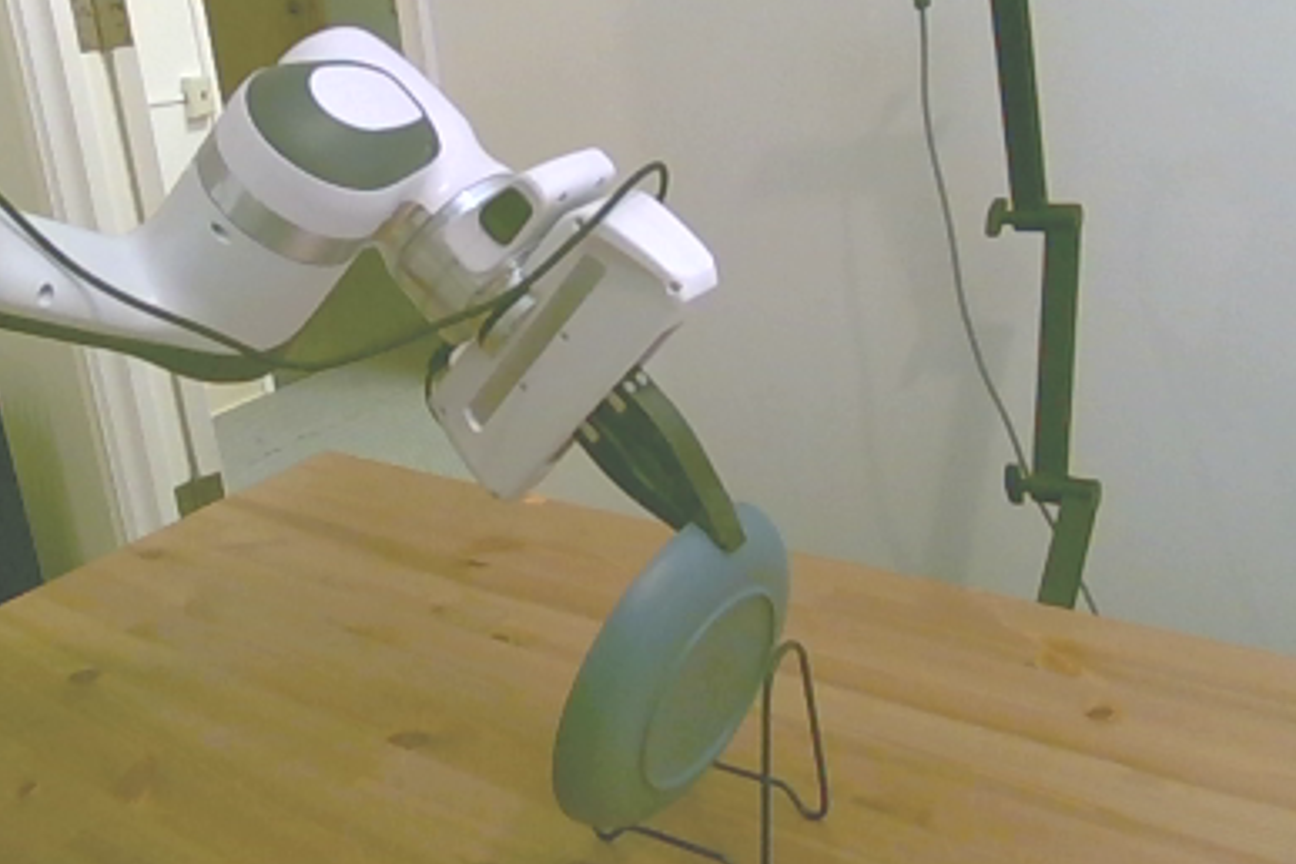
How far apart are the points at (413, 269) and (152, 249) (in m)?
0.13
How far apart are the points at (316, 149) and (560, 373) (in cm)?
17.4
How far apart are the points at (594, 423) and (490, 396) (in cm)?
6.7
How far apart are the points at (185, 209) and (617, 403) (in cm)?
23.6
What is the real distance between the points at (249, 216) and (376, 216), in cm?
6.1
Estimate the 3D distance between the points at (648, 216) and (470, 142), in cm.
12.2
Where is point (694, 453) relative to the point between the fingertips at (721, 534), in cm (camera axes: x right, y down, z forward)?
-1.3, -4.0, 0.3
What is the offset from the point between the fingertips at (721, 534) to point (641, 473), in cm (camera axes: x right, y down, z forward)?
-4.0, -3.0, 0.8
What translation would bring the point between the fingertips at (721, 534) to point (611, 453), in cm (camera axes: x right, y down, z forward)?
-5.5, -3.9, 1.7
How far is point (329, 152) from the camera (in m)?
0.61
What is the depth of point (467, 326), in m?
0.70
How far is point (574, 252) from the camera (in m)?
0.65
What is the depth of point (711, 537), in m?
0.66
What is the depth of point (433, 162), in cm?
67.1
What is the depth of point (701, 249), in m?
0.64
